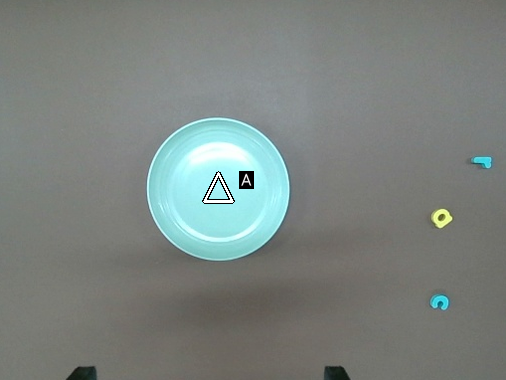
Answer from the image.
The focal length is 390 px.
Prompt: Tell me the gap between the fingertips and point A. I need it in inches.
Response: 16.0

